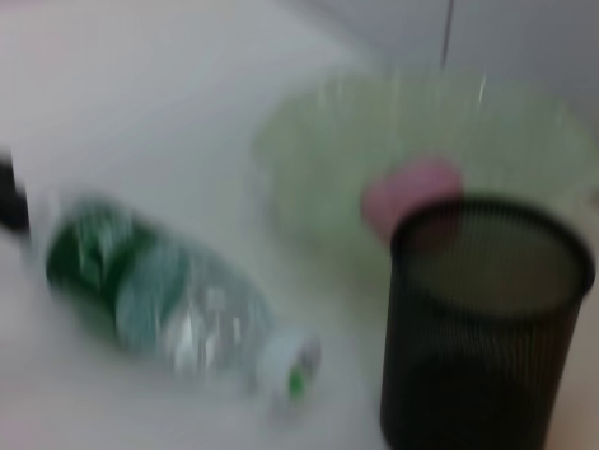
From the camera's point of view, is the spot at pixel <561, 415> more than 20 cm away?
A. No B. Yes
B. Yes
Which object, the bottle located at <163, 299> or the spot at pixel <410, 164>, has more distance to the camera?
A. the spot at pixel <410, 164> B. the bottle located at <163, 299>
A. the spot at pixel <410, 164>
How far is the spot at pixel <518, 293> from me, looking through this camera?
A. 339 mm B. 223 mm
A. 339 mm
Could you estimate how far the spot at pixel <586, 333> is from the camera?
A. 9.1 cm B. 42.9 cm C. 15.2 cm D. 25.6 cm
B. 42.9 cm
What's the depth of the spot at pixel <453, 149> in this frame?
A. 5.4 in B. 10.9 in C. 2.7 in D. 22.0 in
D. 22.0 in
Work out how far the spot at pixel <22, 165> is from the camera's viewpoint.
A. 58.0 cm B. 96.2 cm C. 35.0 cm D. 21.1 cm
A. 58.0 cm
